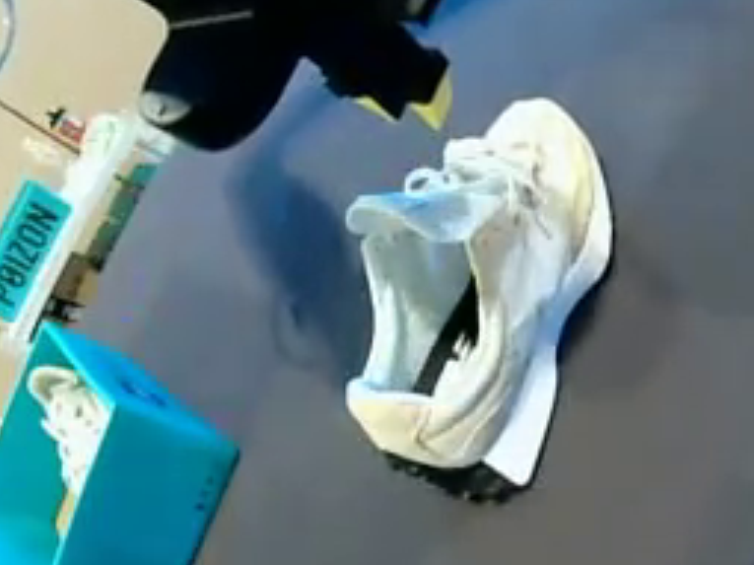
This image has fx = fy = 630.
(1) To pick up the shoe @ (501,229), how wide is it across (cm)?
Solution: About 14.6 centimetres across.
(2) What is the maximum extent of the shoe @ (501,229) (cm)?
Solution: 20.6 centimetres end to end.
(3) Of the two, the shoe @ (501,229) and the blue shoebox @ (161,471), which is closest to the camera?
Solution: The shoe is in front.
